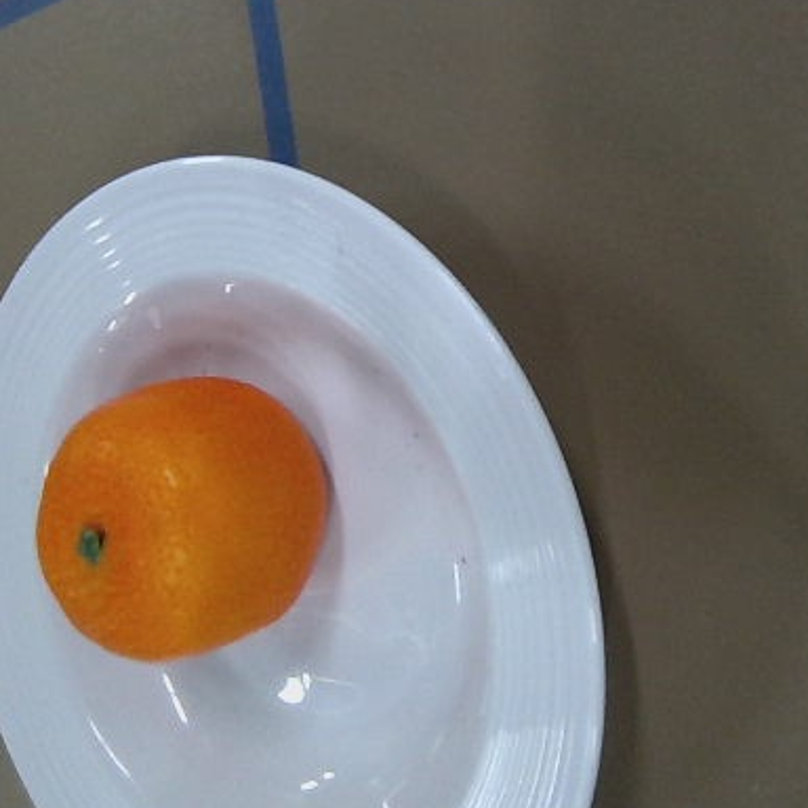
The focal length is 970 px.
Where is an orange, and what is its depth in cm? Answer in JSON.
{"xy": [184, 497], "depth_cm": 23.1}
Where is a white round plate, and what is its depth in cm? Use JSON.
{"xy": [426, 682], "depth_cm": 25.4}
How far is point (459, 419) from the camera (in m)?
0.217
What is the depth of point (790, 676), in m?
0.217
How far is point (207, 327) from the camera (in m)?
0.273
